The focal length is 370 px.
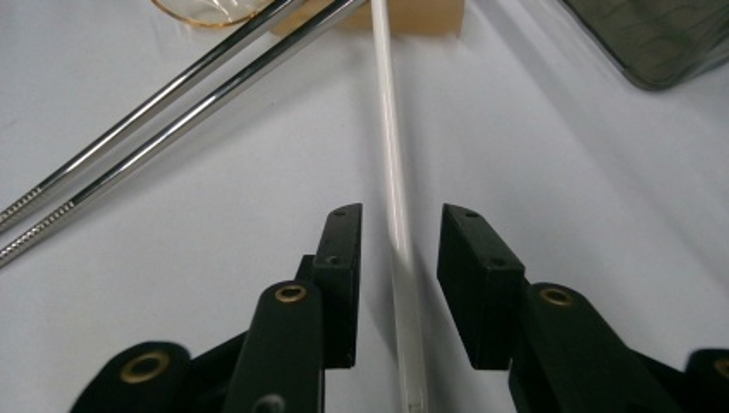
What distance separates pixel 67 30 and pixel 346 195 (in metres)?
0.155

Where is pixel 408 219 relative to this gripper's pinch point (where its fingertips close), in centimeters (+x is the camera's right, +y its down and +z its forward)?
(0.6, -0.4, 1.5)

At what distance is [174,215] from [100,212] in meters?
0.029

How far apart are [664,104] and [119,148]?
20.7 cm

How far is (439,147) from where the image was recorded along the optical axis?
5.38 inches

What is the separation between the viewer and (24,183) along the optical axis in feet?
0.468

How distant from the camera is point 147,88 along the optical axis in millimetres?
155

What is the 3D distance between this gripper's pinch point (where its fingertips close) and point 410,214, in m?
0.019

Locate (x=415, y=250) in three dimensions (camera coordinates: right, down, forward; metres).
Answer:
(0.017, 0.014, 0.124)

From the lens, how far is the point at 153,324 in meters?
0.121

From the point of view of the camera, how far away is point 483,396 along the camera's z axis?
0.108m

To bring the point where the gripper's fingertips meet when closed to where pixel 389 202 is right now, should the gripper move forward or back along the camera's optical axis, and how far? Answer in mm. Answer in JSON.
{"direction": "forward", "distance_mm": 18}

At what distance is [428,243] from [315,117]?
0.065m

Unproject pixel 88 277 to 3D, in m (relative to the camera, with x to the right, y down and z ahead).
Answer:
(-0.095, 0.024, 0.128)

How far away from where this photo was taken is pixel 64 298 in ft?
0.414

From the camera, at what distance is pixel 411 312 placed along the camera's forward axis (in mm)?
114

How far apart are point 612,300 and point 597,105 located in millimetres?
71

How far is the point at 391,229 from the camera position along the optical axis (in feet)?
0.408

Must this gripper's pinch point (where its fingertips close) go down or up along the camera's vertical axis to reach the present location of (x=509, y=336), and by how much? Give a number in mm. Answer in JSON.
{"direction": "down", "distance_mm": 17}

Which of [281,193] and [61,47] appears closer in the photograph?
[281,193]

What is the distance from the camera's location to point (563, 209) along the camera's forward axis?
0.412ft

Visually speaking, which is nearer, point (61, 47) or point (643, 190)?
point (643, 190)

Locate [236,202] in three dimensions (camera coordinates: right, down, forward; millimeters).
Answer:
(-46, -2, 134)

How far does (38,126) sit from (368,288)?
0.494 ft

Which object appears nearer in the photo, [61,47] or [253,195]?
[253,195]
